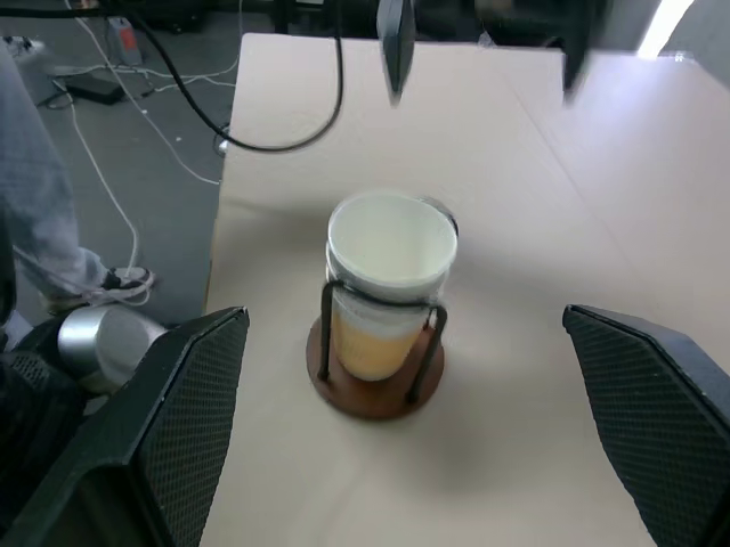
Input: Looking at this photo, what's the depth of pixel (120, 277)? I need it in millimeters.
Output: 1278 millimeters.
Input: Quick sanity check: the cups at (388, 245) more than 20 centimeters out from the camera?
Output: yep
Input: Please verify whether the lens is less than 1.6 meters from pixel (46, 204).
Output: yep
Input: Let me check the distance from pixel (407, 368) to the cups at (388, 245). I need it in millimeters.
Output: Somewhere around 107 millimeters.
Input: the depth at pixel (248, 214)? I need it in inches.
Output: I'd say 16.2 inches.
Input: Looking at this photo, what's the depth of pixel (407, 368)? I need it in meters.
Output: 0.322 meters from the camera.
